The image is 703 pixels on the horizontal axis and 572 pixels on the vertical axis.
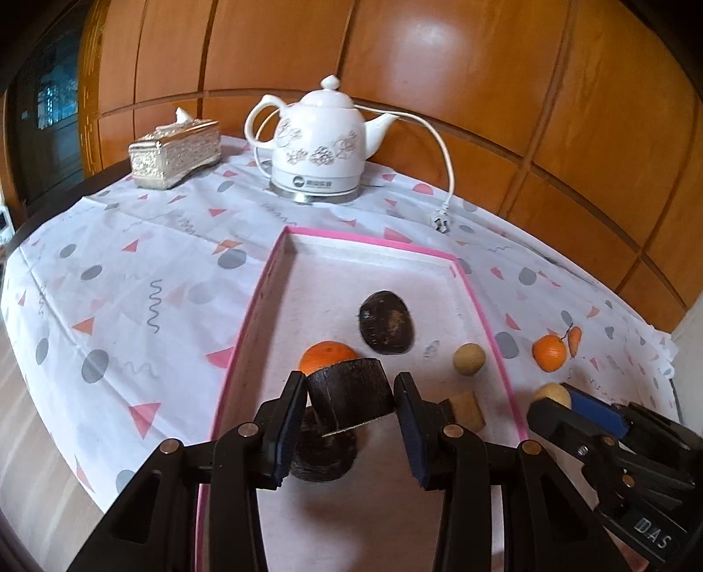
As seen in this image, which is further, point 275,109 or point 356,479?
point 275,109

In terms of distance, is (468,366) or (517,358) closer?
(468,366)

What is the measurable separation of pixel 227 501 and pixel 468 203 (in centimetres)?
51.3

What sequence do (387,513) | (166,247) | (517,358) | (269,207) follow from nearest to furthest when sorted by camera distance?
(387,513), (517,358), (166,247), (269,207)

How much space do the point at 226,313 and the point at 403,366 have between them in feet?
0.486

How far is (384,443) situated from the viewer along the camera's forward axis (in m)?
0.154

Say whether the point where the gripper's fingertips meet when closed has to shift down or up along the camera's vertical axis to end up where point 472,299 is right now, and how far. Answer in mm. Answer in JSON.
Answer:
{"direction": "up", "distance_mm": 41}

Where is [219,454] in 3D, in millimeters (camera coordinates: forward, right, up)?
(63, -37, -43)

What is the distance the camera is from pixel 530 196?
0.409 m

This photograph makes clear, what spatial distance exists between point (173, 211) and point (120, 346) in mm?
238

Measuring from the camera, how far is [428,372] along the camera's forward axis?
199 mm

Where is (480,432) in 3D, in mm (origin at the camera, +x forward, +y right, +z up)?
(168, 98, -94)

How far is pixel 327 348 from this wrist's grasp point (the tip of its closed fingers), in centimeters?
3.1

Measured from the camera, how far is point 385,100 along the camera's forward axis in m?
0.393

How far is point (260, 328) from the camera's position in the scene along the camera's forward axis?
19.7cm

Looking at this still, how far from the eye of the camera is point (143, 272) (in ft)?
0.727

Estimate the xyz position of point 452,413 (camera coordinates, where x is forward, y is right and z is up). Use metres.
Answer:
(0.146, 0.063, -0.065)

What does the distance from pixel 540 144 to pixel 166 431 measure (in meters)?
0.635

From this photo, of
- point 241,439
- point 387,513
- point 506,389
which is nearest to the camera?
point 241,439

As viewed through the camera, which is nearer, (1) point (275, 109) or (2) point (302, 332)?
(2) point (302, 332)

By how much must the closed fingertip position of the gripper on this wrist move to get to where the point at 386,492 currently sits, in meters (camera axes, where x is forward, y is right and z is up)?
(0.001, 0.023, -0.075)

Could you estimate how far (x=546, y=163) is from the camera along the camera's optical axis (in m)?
0.351

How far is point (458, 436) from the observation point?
7.3 cm

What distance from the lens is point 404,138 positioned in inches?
16.95

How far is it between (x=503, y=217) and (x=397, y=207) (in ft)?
0.778

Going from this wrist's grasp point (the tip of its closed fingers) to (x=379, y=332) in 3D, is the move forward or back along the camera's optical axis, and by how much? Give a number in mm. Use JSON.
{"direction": "forward", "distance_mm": 59}

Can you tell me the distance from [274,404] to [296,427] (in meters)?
0.012
